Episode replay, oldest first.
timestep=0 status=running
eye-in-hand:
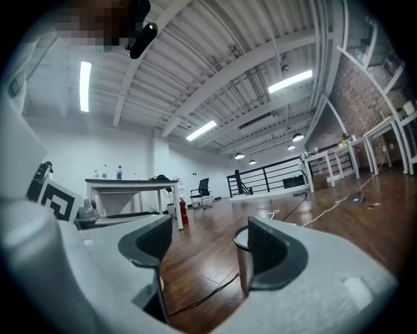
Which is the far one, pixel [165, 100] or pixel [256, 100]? pixel [256, 100]
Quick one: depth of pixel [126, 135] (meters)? ~2.44 m
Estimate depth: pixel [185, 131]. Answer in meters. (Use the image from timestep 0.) ~3.75 m
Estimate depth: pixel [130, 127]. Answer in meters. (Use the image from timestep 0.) ~2.54 m
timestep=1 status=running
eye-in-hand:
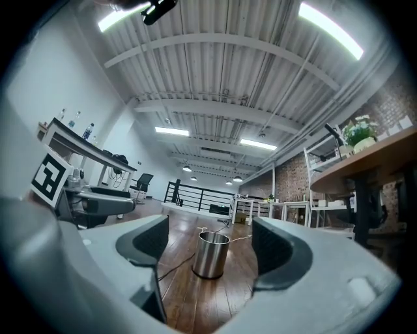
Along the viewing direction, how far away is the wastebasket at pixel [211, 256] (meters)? ~0.51 m
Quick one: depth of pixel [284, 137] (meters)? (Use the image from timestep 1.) ~2.91 m
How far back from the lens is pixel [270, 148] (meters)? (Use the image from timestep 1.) ~2.81 m
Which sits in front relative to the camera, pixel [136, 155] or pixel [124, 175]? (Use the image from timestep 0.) pixel [124, 175]
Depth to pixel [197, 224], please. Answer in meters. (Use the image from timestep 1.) ~1.92 m
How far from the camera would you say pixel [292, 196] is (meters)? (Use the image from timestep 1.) ~2.58 m
